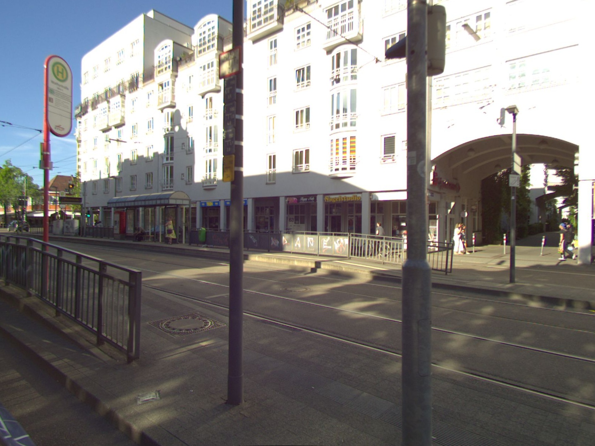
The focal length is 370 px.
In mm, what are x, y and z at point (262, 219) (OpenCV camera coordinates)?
(-2998, -292, 31729)

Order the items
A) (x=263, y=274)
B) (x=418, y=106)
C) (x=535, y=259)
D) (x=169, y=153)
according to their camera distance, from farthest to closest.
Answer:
(x=169, y=153)
(x=535, y=259)
(x=263, y=274)
(x=418, y=106)

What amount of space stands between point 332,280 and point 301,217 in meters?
18.6

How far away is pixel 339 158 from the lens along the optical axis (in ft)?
74.5

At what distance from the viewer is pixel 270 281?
1037 cm

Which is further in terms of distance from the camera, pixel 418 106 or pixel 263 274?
pixel 263 274

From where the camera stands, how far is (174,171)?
34.9m

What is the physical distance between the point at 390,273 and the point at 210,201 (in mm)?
23025

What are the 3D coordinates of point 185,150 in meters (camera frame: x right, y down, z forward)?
(-10.29, -6.49, 33.76)

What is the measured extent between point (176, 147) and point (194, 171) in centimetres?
387

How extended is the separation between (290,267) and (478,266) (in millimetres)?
8270

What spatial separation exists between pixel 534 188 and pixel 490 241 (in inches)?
1137

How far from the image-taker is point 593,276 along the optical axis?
42.0 feet

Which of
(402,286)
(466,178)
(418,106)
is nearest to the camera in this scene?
(418,106)

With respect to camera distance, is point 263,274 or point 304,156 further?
point 304,156

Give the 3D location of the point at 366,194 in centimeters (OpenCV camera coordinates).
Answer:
(409, -167, 2212)

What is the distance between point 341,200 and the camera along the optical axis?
23223 millimetres

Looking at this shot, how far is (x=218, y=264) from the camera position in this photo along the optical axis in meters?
14.6

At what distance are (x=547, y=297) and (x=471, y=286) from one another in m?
1.54

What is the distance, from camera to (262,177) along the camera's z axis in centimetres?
2755

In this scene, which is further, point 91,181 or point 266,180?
point 91,181

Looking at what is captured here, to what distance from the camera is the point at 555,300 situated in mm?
7861

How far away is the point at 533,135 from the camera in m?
17.5
